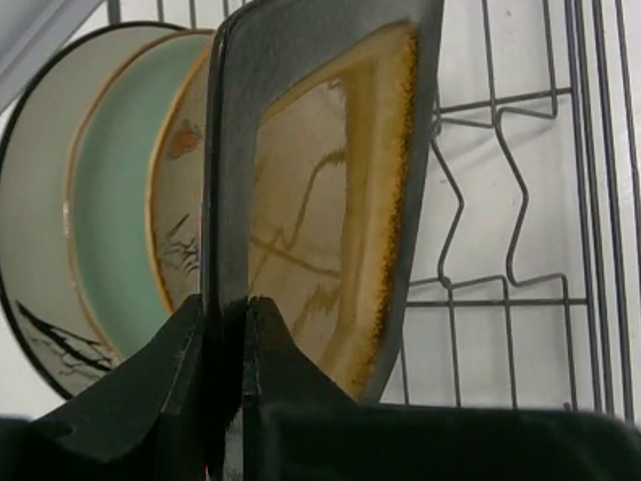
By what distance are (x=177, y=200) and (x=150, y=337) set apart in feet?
0.203

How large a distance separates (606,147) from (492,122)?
0.195ft

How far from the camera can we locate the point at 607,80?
347mm

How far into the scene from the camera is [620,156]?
34.7 cm

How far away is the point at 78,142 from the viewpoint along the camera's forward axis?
0.259 metres

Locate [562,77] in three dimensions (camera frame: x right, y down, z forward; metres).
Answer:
(0.130, -0.088, 0.357)

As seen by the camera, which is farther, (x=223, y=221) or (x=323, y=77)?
(x=323, y=77)

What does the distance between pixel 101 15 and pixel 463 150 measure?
0.309 metres

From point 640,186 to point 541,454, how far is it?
1.141 ft

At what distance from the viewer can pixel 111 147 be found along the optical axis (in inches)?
10.49

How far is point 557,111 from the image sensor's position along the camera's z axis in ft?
1.176

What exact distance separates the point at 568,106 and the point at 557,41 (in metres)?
0.036

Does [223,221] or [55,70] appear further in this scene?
[55,70]

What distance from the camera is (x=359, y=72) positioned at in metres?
0.209

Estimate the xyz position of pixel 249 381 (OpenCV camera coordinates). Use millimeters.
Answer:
(-11, 21, 93)

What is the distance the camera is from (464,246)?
0.379m

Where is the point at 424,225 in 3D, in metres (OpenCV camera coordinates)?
(0.061, -0.009, 0.389)

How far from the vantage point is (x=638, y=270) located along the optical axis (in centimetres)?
34.5

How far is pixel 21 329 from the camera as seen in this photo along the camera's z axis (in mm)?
254

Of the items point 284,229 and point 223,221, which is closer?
point 223,221

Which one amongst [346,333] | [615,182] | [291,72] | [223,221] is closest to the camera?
[223,221]

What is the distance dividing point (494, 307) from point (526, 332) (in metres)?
0.021

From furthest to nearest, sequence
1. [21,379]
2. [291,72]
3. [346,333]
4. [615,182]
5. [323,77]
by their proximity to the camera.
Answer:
[21,379], [615,182], [346,333], [323,77], [291,72]
